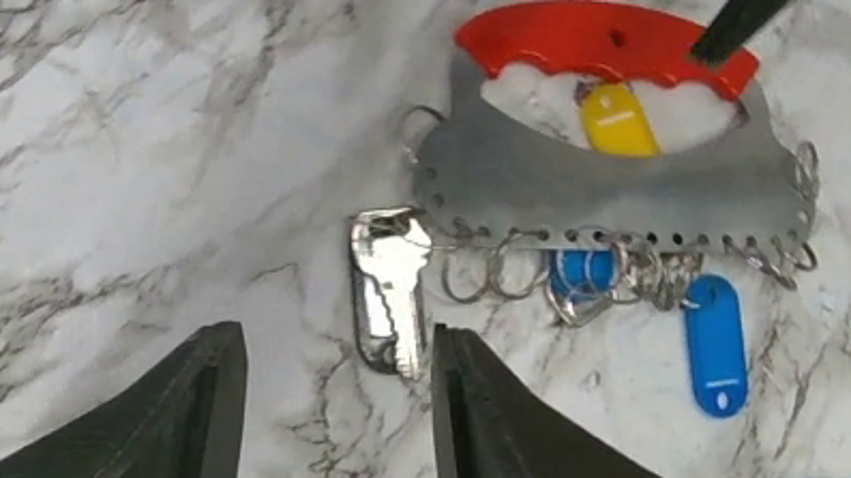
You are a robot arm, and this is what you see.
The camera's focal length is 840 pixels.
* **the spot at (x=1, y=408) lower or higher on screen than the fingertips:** lower
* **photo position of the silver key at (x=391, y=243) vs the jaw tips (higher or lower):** higher
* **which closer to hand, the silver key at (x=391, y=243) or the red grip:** the silver key
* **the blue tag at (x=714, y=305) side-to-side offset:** right: 12.3 centimeters
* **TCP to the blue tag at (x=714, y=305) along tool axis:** 8.6 centimeters
